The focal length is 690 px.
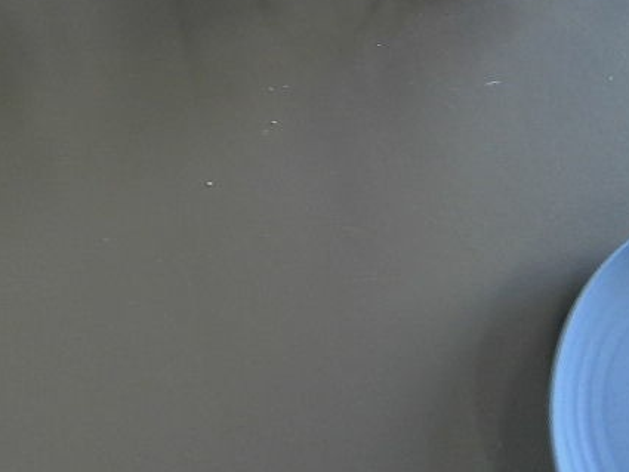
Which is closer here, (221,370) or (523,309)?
(221,370)

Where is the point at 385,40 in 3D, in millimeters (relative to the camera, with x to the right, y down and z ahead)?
(41, -113, 390)

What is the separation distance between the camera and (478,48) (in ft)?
1.31

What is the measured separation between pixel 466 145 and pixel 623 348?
0.14 metres

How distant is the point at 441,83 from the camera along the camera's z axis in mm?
393

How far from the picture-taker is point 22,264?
34.3 centimetres

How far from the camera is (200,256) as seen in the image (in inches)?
14.11

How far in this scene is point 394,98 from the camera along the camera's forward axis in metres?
0.39

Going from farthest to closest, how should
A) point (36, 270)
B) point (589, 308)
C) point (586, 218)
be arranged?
point (586, 218) → point (589, 308) → point (36, 270)

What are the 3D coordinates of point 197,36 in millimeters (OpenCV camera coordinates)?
(-64, -110, 372)

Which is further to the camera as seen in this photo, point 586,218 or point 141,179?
point 586,218

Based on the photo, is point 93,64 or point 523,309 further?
point 523,309

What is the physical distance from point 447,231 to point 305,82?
0.377 ft

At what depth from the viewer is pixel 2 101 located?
0.35m

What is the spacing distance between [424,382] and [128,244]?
0.561 ft

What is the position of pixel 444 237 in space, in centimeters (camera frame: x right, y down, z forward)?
(7.2, 0.1, 38.2)

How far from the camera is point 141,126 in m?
0.36

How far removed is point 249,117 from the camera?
1.219ft

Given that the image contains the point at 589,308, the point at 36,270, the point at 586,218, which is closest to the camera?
the point at 36,270

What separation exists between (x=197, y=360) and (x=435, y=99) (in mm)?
195

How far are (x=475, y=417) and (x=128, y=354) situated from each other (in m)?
0.18

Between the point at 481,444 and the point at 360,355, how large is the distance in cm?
8.0

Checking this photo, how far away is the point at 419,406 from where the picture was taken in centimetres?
36.8
